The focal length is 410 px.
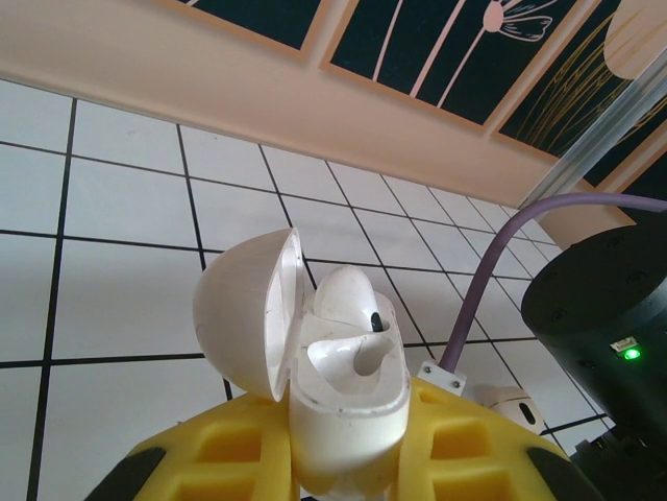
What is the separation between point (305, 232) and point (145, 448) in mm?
371

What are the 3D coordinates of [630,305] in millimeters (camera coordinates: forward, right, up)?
(128, 94, -16)

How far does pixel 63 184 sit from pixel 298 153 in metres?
0.292

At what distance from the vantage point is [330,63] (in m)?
0.521

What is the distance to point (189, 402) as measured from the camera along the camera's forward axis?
24.9 cm

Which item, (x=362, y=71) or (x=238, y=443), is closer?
(x=238, y=443)

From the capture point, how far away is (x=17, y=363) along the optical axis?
220 mm

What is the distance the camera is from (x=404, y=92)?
0.588 metres

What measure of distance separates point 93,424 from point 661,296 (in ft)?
0.843

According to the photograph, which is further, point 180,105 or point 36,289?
point 180,105

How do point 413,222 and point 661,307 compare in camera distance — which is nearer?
point 661,307

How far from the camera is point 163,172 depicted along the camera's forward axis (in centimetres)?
39.2

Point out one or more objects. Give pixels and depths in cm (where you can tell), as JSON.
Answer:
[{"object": "green light", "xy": [630, 353], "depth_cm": 13.1}, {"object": "purple cable", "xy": [483, 273]}, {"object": "charging case", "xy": [349, 385], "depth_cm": 7.1}]

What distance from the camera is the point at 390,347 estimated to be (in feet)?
0.255

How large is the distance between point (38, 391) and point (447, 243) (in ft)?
1.580

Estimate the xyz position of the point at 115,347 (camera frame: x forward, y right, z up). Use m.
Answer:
(0.251, -0.133, -0.058)

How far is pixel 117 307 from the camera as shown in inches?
10.66

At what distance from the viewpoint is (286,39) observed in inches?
18.97
